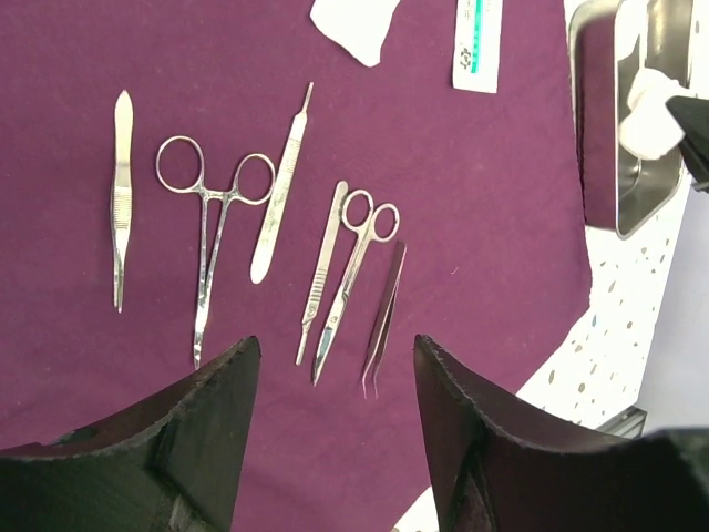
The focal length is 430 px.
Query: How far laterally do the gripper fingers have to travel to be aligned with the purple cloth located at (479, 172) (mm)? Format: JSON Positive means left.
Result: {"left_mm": -106}
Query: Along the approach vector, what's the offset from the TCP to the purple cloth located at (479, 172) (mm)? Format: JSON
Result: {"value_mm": 213}
